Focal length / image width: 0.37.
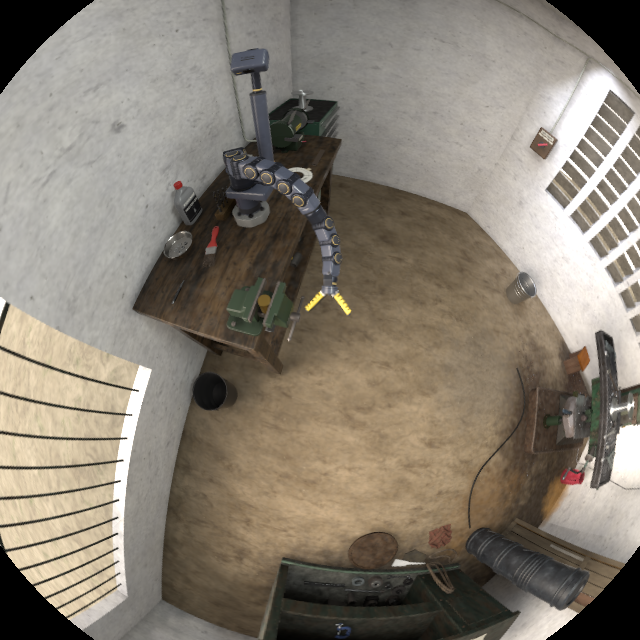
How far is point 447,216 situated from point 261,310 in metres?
2.505

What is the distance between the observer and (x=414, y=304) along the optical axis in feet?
5.937

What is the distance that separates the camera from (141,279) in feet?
2.763

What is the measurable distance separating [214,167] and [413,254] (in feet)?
5.782

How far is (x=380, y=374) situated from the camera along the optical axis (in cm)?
160.0

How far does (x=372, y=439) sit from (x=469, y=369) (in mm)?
962

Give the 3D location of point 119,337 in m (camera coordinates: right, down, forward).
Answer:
(-0.874, 0.076, 0.766)

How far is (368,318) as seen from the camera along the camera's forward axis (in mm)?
1755

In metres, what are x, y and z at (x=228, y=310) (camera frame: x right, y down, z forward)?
(-0.299, -0.031, 0.732)

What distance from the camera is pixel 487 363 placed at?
1631mm

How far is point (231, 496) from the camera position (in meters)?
1.242

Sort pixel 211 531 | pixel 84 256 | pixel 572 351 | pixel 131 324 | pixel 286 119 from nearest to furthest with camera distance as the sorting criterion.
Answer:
pixel 84 256 < pixel 131 324 < pixel 286 119 < pixel 211 531 < pixel 572 351

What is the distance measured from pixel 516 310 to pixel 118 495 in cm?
354.3

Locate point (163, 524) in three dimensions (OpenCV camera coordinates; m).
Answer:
(-1.227, 1.603, 1.049)

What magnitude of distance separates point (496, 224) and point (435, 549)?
10.640 ft

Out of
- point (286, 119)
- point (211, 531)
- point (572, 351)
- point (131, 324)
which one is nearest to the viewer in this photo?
point (131, 324)

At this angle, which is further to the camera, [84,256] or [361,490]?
[361,490]

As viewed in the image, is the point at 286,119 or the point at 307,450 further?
the point at 307,450

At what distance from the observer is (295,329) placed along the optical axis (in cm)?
171.0

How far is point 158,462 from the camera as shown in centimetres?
109.3

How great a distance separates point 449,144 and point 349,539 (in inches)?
137.01

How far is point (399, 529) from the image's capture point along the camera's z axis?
45.65 inches

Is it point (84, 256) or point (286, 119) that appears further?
point (286, 119)
